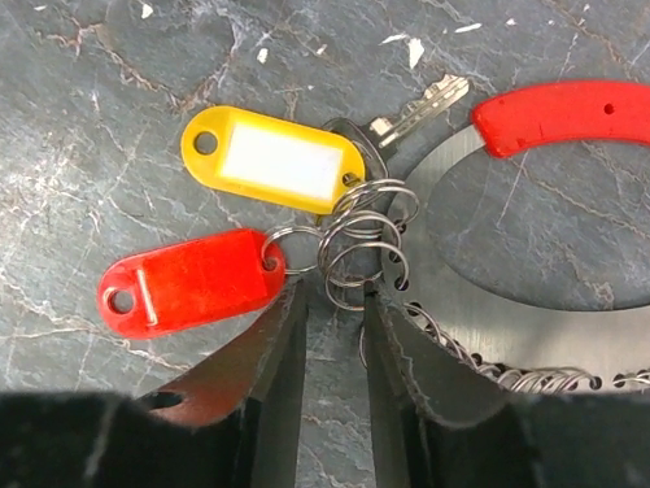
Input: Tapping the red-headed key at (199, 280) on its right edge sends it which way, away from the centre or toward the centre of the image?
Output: away from the centre
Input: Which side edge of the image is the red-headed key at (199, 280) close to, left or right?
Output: left
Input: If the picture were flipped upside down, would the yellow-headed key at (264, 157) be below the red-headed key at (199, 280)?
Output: yes
